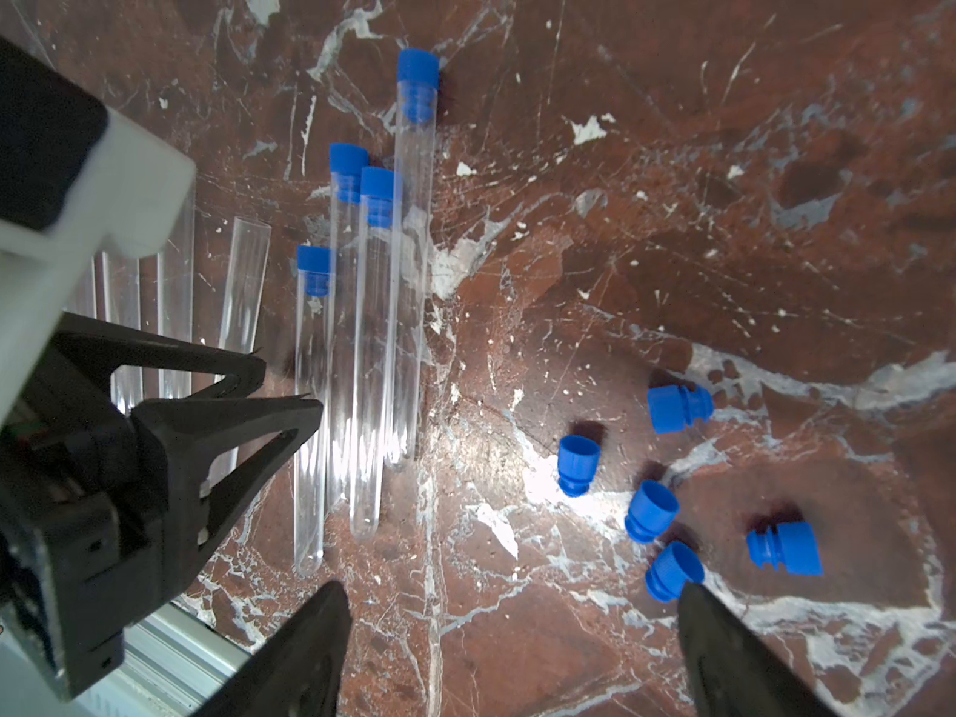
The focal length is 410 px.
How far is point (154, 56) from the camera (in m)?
0.205
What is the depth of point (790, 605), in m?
0.154
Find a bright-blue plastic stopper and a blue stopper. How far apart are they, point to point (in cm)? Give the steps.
Bright-blue plastic stopper: at (784, 546), depth ≈ 13.9 cm
Blue stopper: at (578, 458), depth ≈ 15.6 cm
Difference across the image ≈ 7.2 cm
Depth difference = 15.6 − 13.9 = 1.7 cm
Distance = √(difference across the image² + depth difference²) = √(7.2² + 1.7²) = 7.4 cm
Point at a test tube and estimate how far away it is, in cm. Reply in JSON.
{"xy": [416, 62], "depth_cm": 15.1}
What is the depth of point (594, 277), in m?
0.157
